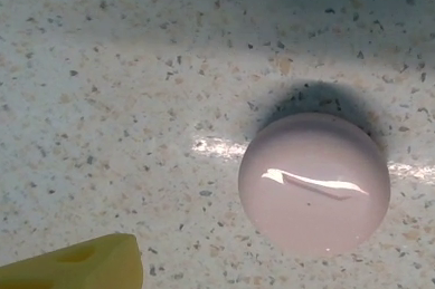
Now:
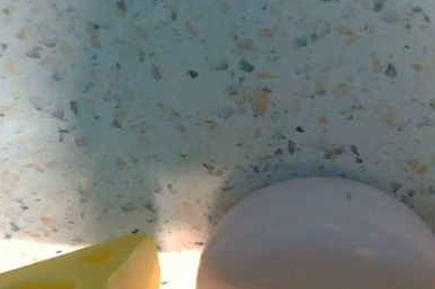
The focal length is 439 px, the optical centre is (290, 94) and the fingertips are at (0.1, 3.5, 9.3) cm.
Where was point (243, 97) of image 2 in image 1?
[276, 63]
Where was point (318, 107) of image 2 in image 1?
[318, 73]
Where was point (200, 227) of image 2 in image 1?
[240, 143]
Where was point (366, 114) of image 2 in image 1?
[345, 80]
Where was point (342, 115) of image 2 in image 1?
[331, 79]
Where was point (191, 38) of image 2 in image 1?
[252, 26]
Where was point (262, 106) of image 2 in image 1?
[286, 69]
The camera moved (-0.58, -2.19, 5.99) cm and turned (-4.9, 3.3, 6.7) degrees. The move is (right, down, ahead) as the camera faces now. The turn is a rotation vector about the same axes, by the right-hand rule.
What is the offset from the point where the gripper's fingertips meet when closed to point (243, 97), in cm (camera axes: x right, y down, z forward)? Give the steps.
Match in image 1: (276, 63)
Lens distortion: small
Corrected for the turn = (276, 63) rotated by (4.9, -3.3, -6.7) degrees = (245, 28)
Disparity in y = 28 - 97 = -69 px
Pixels from centre = 28 - 94 = -66 px
Depth = (focal length * move down - pixels from centre * move ahead) / disparity = (439 * (-2.19) - (-66) * 5.99) / (-69) = (-961.41 - (-395.34)) / (-69) = -566.07 / (-69) = 8.2 cm
Right of the camera = (x - centre x) * depth / focal length = (243 - 290) * 8.2 / 439 = -0.9 cm
Down from the camera = (y - centre y) * depth / focal length = (97 - 94) * 8.2 / 439 = 0.1 cm
Offset = (right, down, depth) - fingertips = (-0.9, 0.1, 8.2) - (0.1, 3.5, 9.3) = (-1.0, -3.4, -1.1) cm
Would closing now pinch that exact spot? no
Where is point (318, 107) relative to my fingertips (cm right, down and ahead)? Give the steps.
Match in image 1: (318, 73)
Lens distortion: small
Corrected for the turn = (318, 73) rotated by (4.9, -3.3, -6.7) degrees = (288, 34)
Disparity in y = 34 - 107 = -73 px
Pixels from centre = 34 - 94 = -60 px
Depth = (focal length * move down - pixels from centre * move ahead) / disparity = (439 * (-2.19) - (-60) * 5.99) / (-73) = (-961.41 - (-359.4)) / (-73) = -602.01 / (-73) = 8.2 cm
Right of the camera = (x - centre x) * depth / focal length = (318 - 290) * 8.2 / 439 = 0.5 cm
Down from the camera = (y - centre y) * depth / focal length = (107 - 94) * 8.2 / 439 = 0.2 cm
Offset = (right, down, depth) - fingertips = (0.5, 0.2, 8.2) - (0.1, 3.5, 9.3) = (0.4, -3.3, -1.1) cm
Would closing now pinch that exact spot? no
